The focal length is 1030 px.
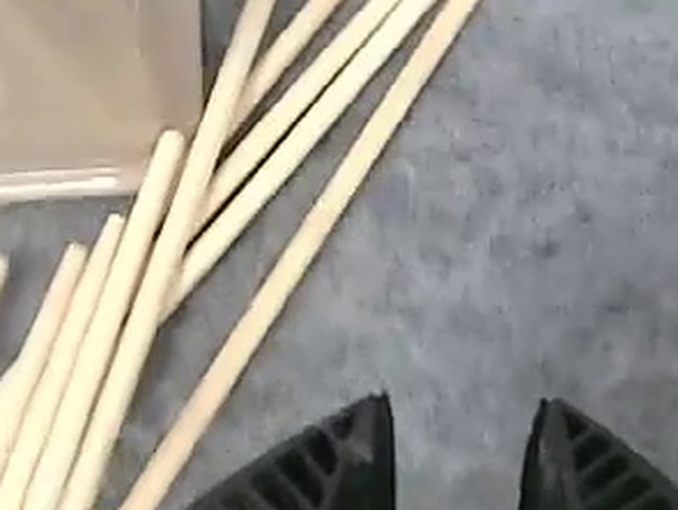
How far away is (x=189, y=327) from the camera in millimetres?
231

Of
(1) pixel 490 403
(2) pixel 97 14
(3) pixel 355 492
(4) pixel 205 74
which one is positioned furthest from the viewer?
(4) pixel 205 74

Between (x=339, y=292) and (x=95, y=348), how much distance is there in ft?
0.169

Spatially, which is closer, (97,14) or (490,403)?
(97,14)

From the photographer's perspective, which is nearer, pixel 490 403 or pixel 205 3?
pixel 490 403

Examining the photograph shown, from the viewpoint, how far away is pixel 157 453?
22.0 cm

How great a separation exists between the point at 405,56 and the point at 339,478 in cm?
14.8

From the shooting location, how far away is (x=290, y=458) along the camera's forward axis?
121mm

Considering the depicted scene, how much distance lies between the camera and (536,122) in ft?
0.771

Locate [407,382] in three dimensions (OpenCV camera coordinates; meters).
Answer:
(0.015, 0.027, 0.220)

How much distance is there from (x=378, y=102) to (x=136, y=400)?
0.281 ft

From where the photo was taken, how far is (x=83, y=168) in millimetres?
238

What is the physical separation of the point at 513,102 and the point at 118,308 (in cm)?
9.9

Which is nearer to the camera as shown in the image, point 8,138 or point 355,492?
point 355,492

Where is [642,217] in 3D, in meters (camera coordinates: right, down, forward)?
(0.067, -0.009, 0.225)

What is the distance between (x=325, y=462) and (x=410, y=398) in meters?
0.097

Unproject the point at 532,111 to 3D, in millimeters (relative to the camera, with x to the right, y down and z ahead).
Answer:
(44, -33, 236)

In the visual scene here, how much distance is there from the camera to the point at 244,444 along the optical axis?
0.725 ft

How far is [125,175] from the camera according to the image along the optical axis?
239 mm

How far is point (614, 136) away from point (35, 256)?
0.132m

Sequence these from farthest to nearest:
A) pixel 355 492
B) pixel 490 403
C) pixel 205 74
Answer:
pixel 205 74 > pixel 490 403 > pixel 355 492

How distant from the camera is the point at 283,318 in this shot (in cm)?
22.9

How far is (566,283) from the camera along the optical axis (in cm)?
22.2
